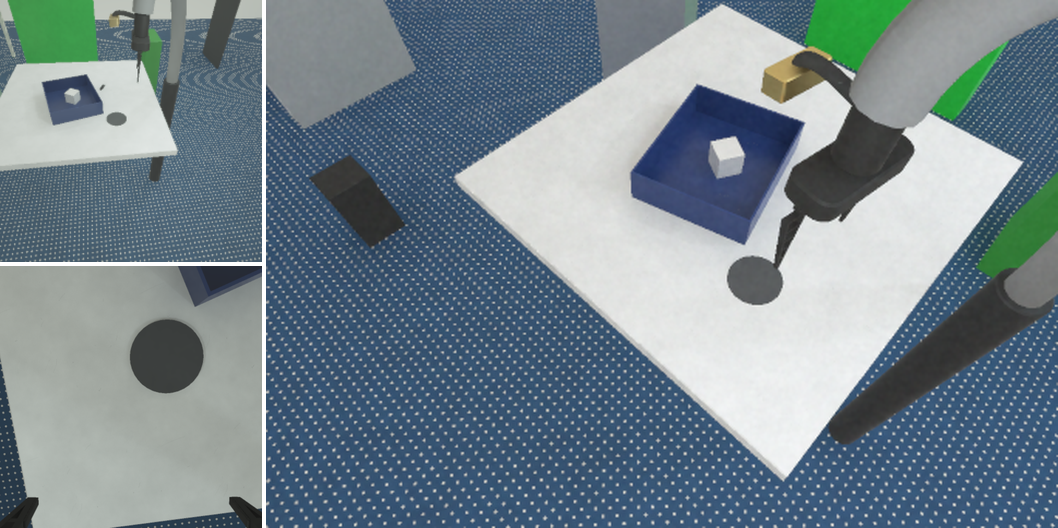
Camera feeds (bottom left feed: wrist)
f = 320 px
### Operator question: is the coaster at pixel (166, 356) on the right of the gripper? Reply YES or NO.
YES

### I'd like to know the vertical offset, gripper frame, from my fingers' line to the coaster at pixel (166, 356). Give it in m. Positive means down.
-0.074

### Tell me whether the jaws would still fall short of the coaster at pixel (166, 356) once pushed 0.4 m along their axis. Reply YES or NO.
NO

